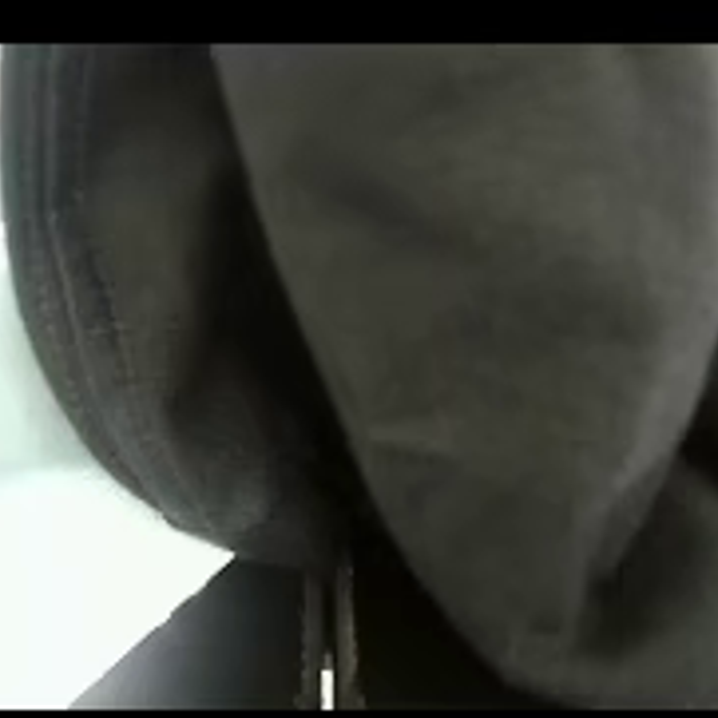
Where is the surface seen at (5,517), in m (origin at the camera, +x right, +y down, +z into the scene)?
(-0.057, 0.026, 0.152)

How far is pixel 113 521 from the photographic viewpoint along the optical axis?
6.51 inches

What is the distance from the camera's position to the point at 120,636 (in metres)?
0.17

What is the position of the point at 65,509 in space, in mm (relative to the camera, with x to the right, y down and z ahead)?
(-49, 25, 158)

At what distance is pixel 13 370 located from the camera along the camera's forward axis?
14.5cm

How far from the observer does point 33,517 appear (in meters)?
0.15

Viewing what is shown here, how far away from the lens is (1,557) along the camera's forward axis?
0.15m

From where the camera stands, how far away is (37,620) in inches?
6.39

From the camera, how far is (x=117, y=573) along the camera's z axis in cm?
17.0

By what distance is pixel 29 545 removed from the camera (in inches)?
6.16

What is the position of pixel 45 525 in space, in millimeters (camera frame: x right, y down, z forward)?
(-52, 28, 157)

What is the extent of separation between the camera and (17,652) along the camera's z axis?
0.16 metres
